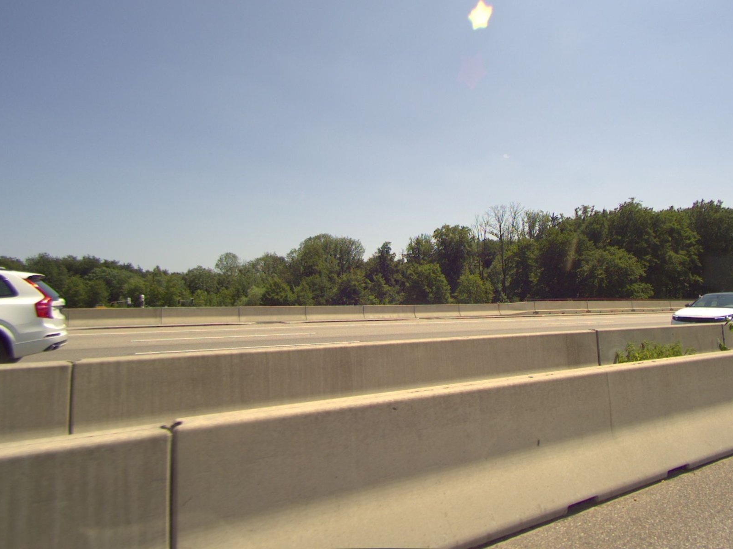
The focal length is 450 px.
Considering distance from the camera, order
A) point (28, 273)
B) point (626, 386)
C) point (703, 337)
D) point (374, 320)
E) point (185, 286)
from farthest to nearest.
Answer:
1. point (374, 320)
2. point (185, 286)
3. point (28, 273)
4. point (703, 337)
5. point (626, 386)

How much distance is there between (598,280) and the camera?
3024 inches

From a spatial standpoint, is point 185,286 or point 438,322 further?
point 438,322

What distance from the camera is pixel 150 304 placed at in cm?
861

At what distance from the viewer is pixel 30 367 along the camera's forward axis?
8.32 meters

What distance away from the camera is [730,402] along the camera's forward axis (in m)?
4.18

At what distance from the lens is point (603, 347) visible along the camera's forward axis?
20.3ft

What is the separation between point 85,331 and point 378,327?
35.9 feet

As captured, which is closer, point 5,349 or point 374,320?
point 5,349

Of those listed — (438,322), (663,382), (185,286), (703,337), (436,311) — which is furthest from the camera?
(436,311)

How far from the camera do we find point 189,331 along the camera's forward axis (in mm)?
8991

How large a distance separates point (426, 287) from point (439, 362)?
242ft

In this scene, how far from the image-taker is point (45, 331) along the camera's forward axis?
25.7 feet

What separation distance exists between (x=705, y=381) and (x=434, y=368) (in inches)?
100

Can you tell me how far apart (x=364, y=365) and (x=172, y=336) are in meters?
5.65

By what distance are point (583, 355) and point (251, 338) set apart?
974 centimetres

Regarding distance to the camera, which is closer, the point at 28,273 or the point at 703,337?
the point at 703,337

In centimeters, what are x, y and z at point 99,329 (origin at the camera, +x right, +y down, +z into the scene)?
(-468, 93, 818)

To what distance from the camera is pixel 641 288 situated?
77170 millimetres

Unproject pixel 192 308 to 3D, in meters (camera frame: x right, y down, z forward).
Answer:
(-3.35, 0.63, 8.93)

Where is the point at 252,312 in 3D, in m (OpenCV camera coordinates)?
(-5.79, 1.88, 23.37)

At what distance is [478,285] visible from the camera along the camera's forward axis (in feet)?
245

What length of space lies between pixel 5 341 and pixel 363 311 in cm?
1953
